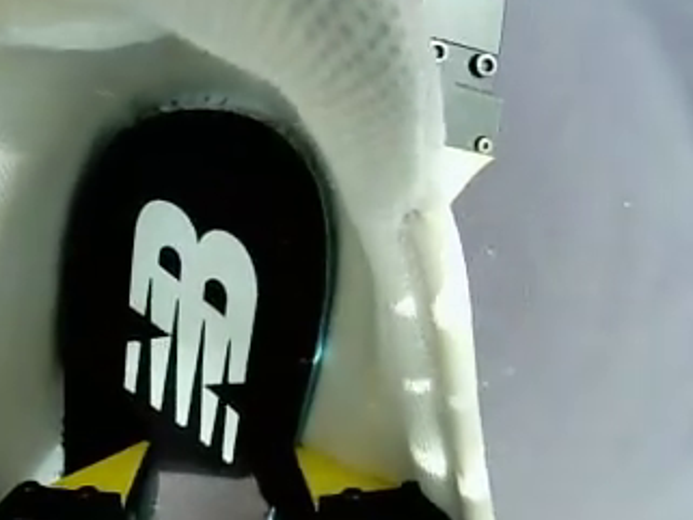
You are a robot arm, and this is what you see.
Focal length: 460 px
* **depth at pixel column 180, row 495:** 13.0 cm.
* **pixel column 517, row 339 range from camera:** 15.5 cm.
* **pixel column 506, row 288 camera depth:** 15.3 cm.
